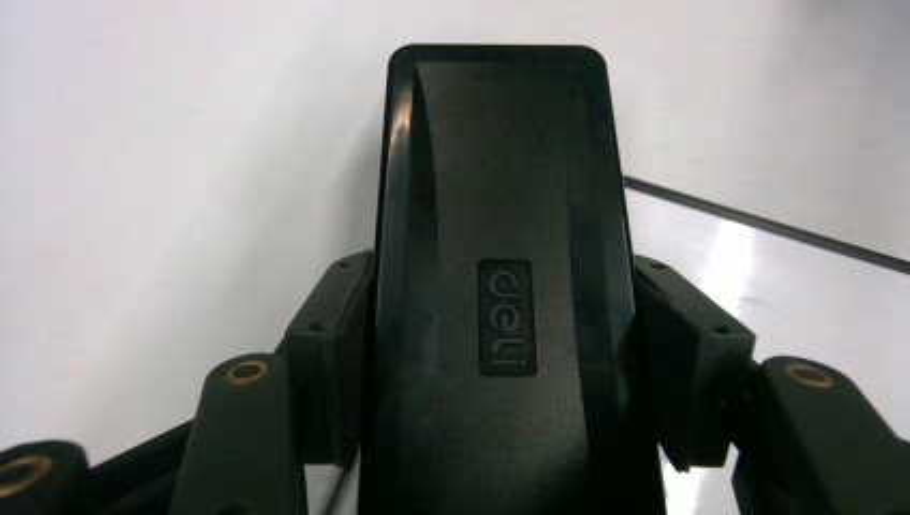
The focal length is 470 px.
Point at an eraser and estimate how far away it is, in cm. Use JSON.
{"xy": [498, 267], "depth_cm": 8.0}
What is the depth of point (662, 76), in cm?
14.0
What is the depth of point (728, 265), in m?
0.12
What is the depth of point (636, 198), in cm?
12.4
